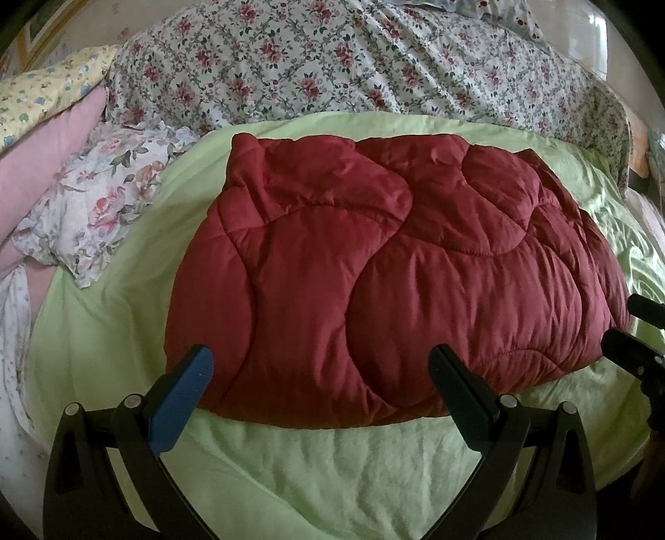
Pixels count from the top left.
the dark red quilted garment seen at <374, 270> depth (from camera) (inches) = 6.5
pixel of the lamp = Lamp not found
spatial distance the spot at <129, 153> to the spot at <114, 148> (inches) = 2.0
light green sheet pixel = <312, 465>
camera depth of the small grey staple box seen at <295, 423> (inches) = No small grey staple box in view
